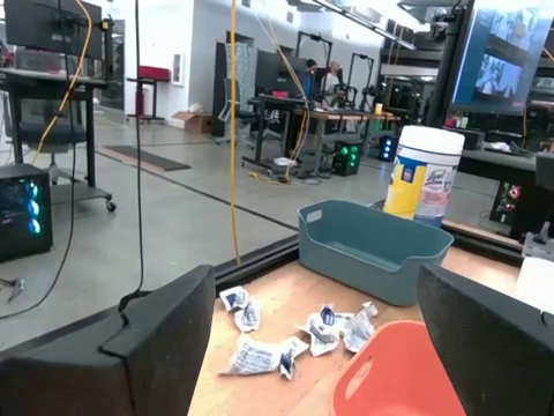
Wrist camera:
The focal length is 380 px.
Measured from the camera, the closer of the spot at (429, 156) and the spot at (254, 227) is the spot at (429, 156).
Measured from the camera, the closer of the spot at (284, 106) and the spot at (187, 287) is the spot at (187, 287).
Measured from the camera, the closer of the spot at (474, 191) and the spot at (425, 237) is the spot at (425, 237).
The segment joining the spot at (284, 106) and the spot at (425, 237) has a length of twelve feet.
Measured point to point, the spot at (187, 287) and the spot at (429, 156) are two feet apart.
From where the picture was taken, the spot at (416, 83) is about fifteen feet away.
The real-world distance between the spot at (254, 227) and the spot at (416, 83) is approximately ten feet.
